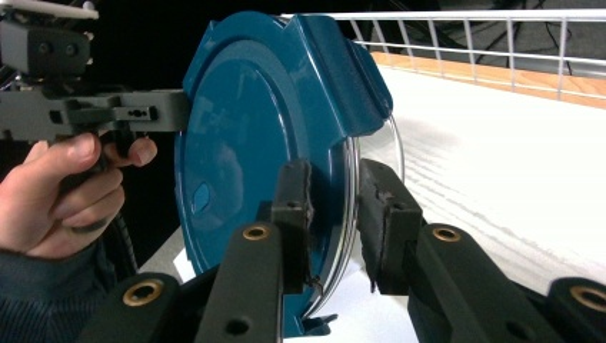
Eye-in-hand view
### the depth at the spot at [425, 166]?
~0.413 m.

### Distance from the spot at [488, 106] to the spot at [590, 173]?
~0.144 m.

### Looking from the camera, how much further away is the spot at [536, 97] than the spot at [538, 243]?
~0.092 m.

